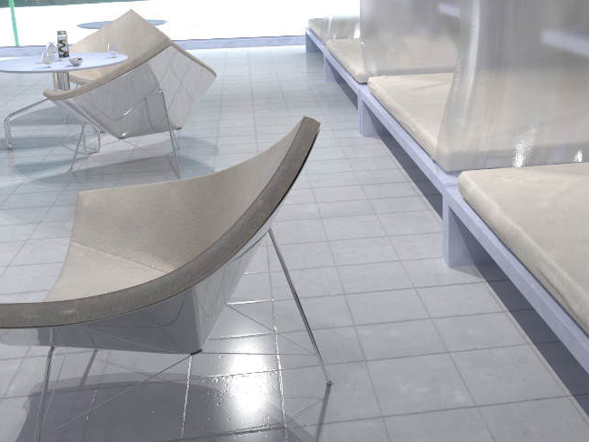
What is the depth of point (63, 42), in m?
5.009
